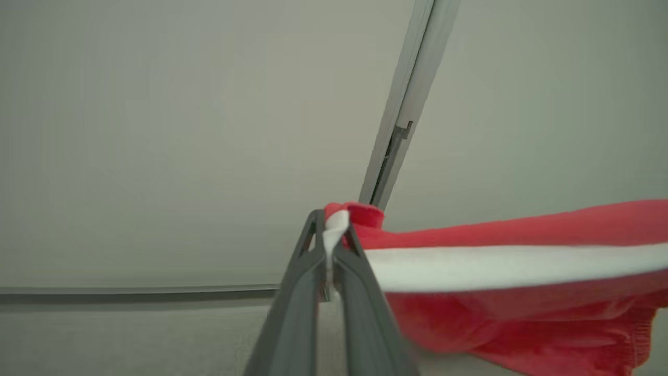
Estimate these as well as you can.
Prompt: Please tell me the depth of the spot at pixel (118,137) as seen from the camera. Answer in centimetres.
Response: 33.2 cm

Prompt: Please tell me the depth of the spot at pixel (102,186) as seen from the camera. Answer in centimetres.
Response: 36.4 cm

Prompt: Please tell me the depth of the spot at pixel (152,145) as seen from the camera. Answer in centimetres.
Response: 34.8 cm

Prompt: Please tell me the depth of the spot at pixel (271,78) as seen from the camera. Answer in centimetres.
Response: 33.7 cm

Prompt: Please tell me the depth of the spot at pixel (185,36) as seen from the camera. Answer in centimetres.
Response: 28.9 cm

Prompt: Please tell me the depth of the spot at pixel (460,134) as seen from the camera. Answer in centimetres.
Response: 46.1 cm

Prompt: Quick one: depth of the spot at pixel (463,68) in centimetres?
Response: 41.3 cm

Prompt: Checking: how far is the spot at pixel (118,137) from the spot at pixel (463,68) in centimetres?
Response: 52.3 cm

